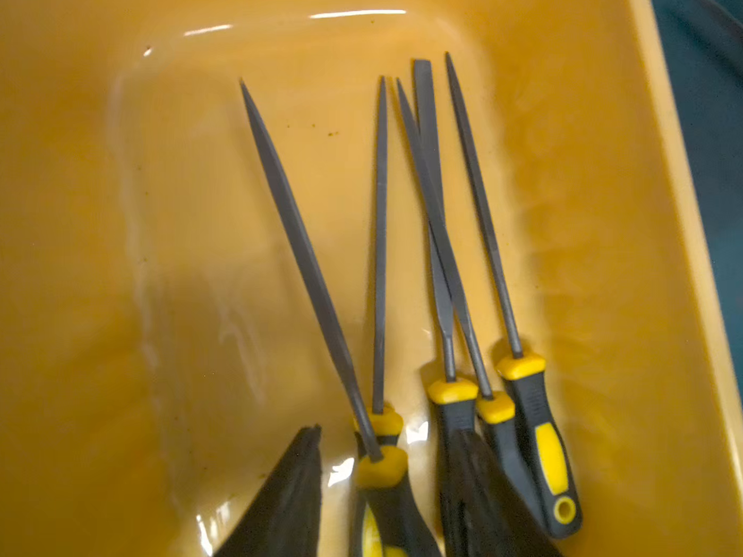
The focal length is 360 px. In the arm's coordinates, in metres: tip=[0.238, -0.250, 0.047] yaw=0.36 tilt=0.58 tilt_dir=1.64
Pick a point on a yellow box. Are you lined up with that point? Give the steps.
Yellow box: at (110, 370)
Spot straight below the gripper: (376, 412)
Gap right in the image ≈ -0.078 m
Gap up in the image ≈ 0.019 m
Image right, in the arm's axes = (cos(yaw), sin(yaw)) = (cos(0.36), sin(0.36)) = (0.936, 0.352)
Image up, in the arm's axes = (-sin(yaw), cos(yaw)) = (-0.352, 0.936)
Move = gap right · image right + gap up · image up = -0.078 · (0.936, 0.352) + 0.019 · (-0.352, 0.936) = (-0.080, -0.010) m
Goal = tip + move = (0.238, -0.250) + (-0.080, -0.010) = (0.158, -0.260) m
Length of the move = √((-0.080)² + (-0.010)²) = 0.081 m
Lined up (within 0.02 m)? 0.081 ≥ 0.02, so no
